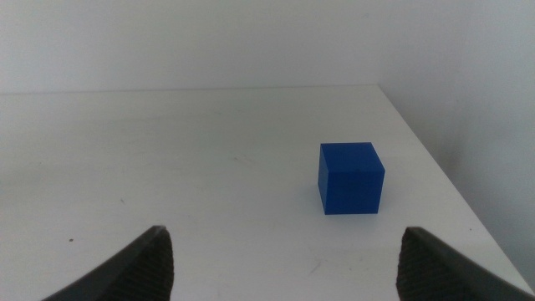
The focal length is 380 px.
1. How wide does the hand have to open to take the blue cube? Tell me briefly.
From the image, the width of the blue cube is estimated at 0.065 m.
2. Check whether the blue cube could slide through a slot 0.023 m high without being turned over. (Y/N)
N
